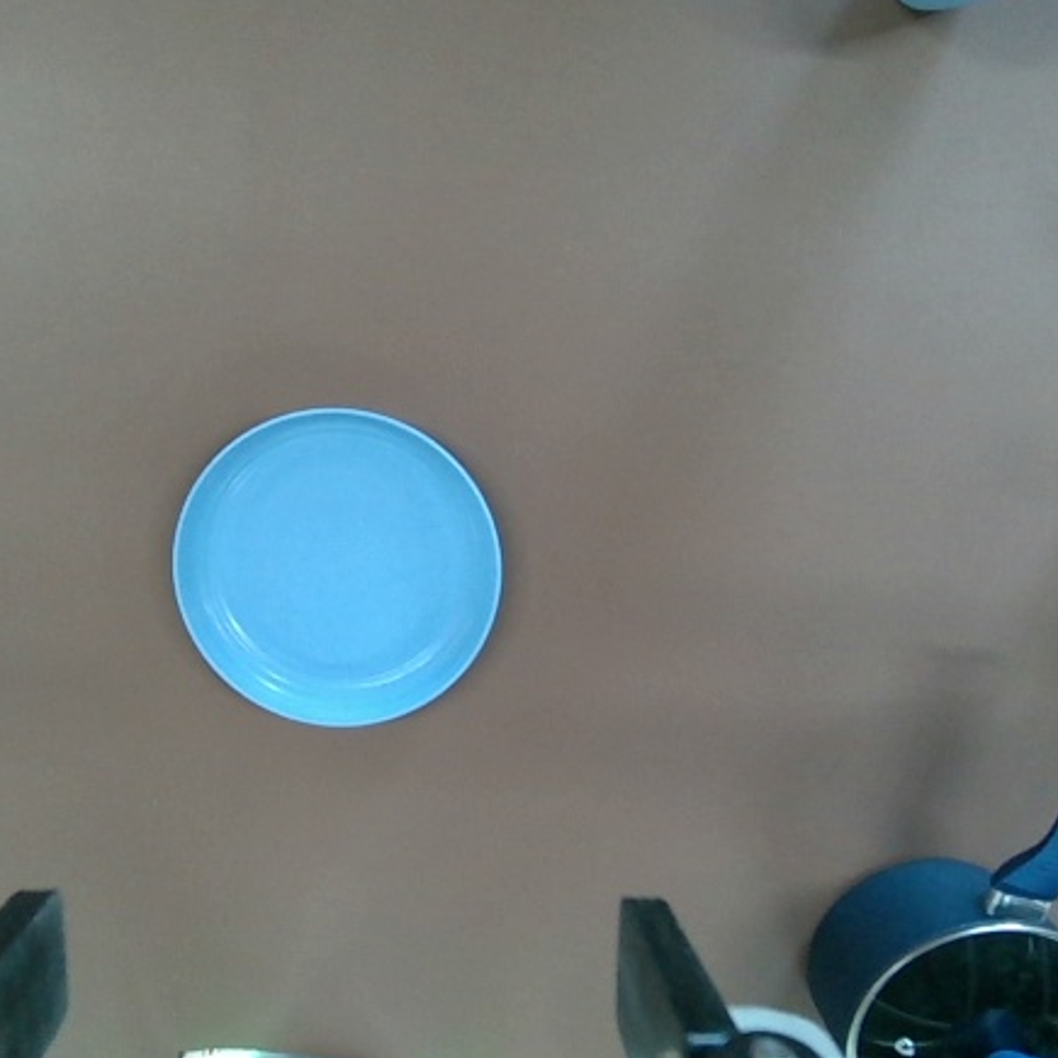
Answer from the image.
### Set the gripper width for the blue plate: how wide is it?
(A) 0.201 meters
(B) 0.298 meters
A

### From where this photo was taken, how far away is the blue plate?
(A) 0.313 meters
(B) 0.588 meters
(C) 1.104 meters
B

